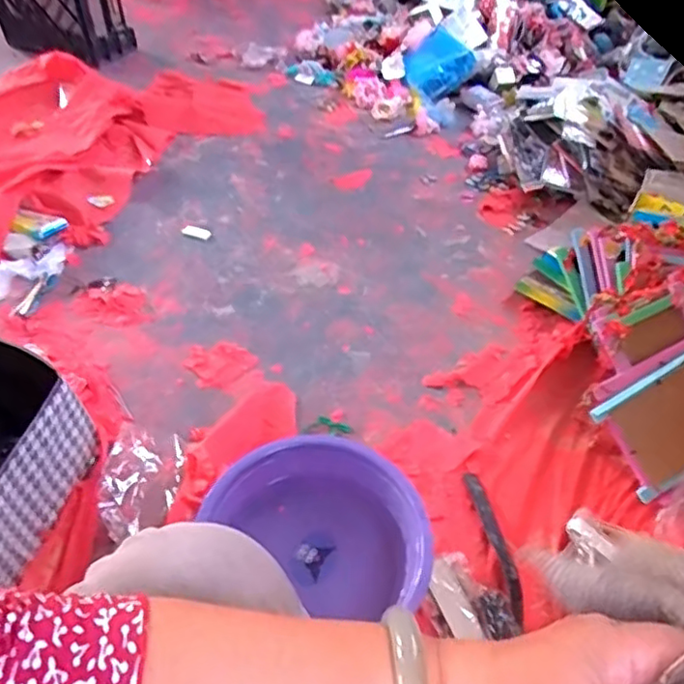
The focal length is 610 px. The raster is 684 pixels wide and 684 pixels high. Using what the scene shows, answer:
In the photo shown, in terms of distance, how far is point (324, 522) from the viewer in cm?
85.3

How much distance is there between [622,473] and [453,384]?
0.300 meters

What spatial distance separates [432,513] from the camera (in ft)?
2.923

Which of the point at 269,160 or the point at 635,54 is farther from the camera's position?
the point at 635,54

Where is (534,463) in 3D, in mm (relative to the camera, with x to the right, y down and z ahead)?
(303, 190, 958)

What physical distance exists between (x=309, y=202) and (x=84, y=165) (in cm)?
60.7

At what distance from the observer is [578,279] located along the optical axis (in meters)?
1.118

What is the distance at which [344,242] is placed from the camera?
132.6 cm

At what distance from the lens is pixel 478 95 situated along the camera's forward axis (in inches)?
67.87

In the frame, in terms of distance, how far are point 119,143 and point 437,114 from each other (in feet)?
2.830

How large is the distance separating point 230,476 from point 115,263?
0.665 metres

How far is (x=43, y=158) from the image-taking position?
1492mm

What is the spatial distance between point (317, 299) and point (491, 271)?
0.374 m

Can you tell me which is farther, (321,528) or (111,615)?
(321,528)

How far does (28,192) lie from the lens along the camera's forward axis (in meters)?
1.396

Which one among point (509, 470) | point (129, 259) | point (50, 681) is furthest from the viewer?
point (129, 259)

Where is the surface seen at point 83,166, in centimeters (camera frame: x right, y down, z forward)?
(-65.8, -44.7, 155.3)

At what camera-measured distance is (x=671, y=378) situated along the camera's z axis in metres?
0.923

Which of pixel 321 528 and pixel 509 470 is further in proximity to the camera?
pixel 509 470

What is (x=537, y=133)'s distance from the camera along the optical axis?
4.675 feet

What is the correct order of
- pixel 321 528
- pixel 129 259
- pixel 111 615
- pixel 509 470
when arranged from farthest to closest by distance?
pixel 129 259 → pixel 509 470 → pixel 321 528 → pixel 111 615

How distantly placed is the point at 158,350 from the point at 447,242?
0.647m

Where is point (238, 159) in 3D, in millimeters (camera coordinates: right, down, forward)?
(-259, -455, 1523)
